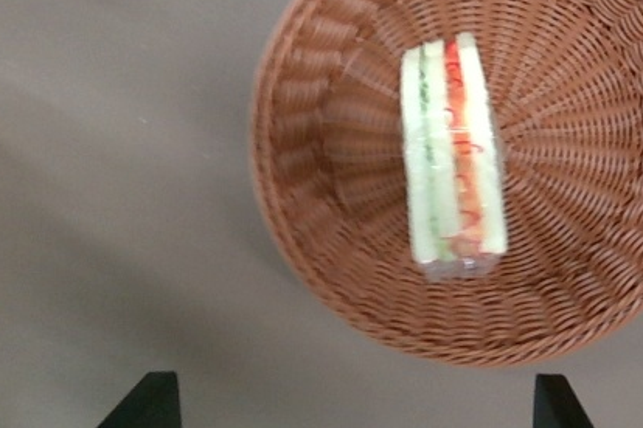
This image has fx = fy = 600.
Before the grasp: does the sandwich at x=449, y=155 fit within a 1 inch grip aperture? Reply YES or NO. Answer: NO
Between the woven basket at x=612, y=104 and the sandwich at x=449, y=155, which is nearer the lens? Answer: sandwich
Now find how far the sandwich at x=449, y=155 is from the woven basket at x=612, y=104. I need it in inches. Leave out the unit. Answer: 5.3
